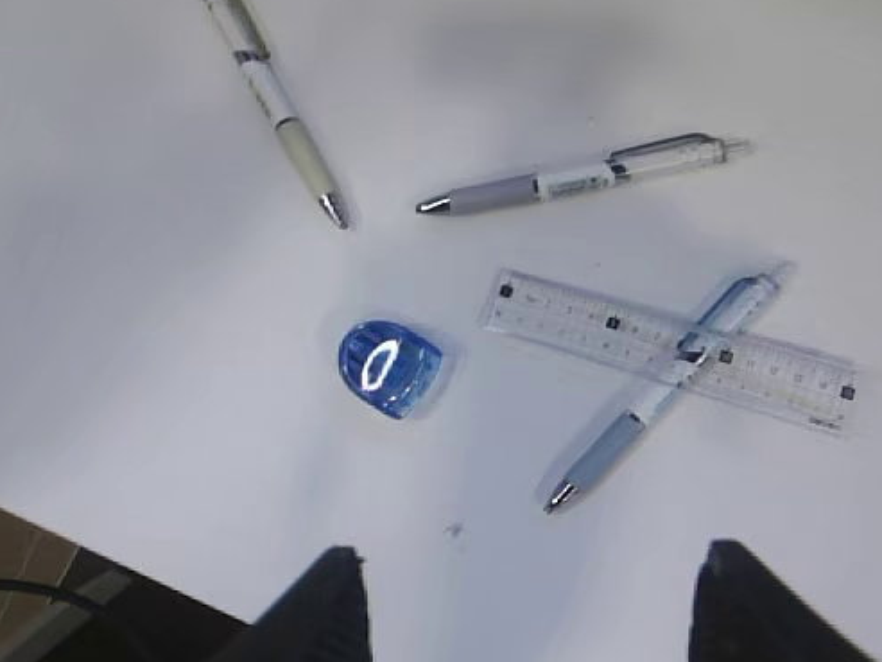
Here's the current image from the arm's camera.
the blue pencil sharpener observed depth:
14.5 inches.
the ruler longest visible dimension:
6.4 inches.
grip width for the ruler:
1.2 inches.
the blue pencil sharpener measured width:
1.6 inches.
